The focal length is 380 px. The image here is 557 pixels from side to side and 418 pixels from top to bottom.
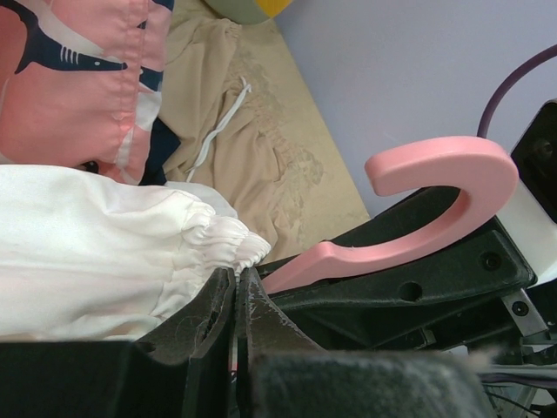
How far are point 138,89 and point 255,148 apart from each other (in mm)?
415

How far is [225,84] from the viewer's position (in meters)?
0.632

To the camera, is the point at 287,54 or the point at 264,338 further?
the point at 287,54

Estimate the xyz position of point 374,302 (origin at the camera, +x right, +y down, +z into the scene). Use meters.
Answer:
(0.038, 0.038, 0.152)

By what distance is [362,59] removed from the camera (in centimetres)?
76.3

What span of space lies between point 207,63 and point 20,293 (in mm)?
509

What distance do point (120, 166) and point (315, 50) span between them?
2.230 ft

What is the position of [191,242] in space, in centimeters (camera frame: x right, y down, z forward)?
(-3.9, 1.5, 16.5)

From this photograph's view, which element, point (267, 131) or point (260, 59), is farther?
point (260, 59)

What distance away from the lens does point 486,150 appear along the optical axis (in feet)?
0.350

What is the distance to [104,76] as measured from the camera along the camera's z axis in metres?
0.200

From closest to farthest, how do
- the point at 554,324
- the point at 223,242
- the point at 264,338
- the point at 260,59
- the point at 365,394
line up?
the point at 365,394
the point at 264,338
the point at 223,242
the point at 554,324
the point at 260,59

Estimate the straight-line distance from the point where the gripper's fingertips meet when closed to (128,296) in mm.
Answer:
61

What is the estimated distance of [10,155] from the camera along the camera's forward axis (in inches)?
8.93

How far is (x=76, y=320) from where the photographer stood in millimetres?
170

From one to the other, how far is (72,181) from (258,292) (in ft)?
0.361

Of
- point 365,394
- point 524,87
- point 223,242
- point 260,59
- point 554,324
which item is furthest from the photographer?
point 260,59

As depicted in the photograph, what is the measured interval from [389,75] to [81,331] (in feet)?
2.371

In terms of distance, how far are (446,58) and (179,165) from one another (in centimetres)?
50.3

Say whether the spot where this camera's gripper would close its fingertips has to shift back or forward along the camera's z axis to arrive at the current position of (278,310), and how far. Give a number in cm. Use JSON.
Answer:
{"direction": "back", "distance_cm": 5.0}

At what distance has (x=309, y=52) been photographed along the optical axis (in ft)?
2.711

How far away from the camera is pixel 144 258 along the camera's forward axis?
17.0 cm

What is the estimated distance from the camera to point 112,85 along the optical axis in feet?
0.672

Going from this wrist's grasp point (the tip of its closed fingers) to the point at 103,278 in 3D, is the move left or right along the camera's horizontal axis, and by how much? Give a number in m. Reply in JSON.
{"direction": "left", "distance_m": 0.065}

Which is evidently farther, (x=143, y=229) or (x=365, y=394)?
(x=143, y=229)

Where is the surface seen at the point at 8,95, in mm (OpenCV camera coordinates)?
(-164, -69, 217)

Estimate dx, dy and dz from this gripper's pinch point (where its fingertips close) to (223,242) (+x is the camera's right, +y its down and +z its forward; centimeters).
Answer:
(-0.7, -1.2, 0.9)
